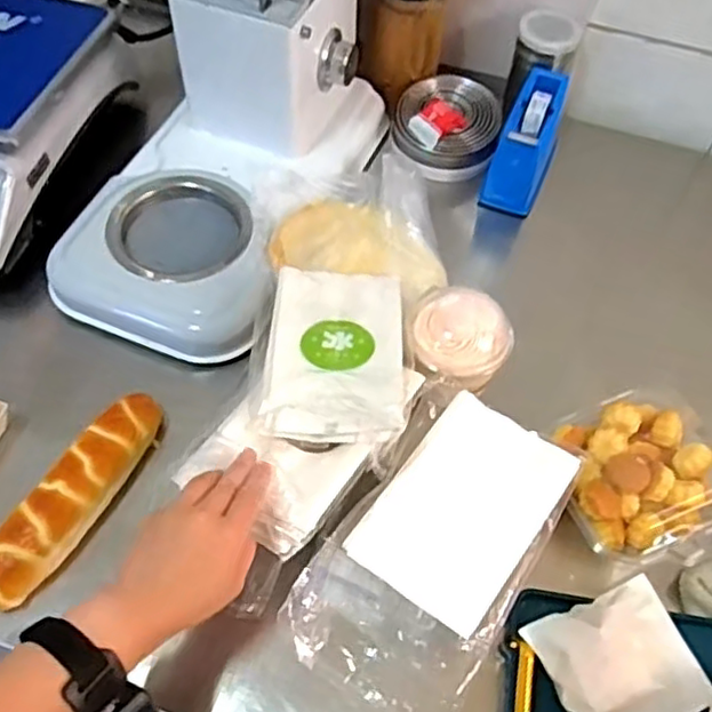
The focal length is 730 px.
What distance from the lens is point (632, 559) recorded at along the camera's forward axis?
57.8 cm

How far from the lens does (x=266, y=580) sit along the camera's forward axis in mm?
492

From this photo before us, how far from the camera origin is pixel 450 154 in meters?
0.836

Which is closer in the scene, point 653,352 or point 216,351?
point 216,351

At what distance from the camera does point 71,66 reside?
773 millimetres

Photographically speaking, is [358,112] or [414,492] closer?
[414,492]

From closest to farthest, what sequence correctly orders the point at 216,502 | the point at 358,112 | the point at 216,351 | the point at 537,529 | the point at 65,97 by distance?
the point at 216,502, the point at 537,529, the point at 216,351, the point at 65,97, the point at 358,112

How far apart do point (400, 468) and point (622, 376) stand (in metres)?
0.464

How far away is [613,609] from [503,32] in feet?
2.123

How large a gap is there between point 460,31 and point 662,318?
415mm

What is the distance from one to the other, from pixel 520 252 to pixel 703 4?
1.036 feet

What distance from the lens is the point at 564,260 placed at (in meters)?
0.962

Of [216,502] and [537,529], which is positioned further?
[537,529]

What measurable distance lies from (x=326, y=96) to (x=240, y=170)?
13.7 cm

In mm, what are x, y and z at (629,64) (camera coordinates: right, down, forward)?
(310, -326, 888)

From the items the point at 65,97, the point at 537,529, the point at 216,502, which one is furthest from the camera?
the point at 65,97

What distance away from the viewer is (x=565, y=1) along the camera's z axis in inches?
33.05

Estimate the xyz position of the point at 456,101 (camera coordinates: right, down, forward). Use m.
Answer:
(0.110, -0.275, 0.851)

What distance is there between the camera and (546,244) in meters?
0.967

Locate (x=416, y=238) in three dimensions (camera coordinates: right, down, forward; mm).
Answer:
(62, -116, 769)

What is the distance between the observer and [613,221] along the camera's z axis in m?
0.940

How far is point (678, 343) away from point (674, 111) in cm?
26.7

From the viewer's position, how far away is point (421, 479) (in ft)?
1.853
